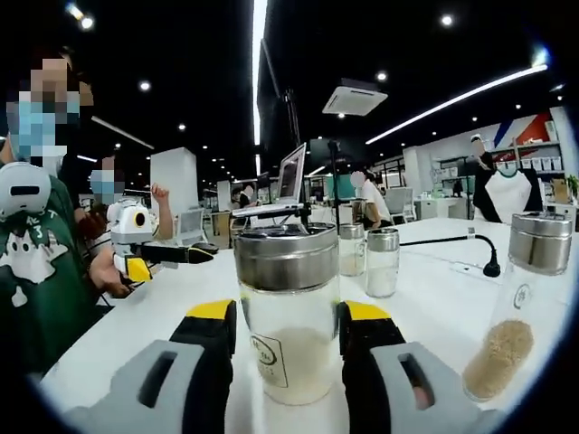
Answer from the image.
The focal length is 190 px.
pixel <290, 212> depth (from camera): 68.9 cm
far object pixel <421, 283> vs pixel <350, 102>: pixel <350, 102>
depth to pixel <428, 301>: 17.4 cm
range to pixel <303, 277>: 7.1 cm
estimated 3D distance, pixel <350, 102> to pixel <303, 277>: 336.9 cm
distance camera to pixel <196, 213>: 233.4 cm
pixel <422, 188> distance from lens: 471.0 cm
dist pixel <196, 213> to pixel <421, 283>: 254.3 cm
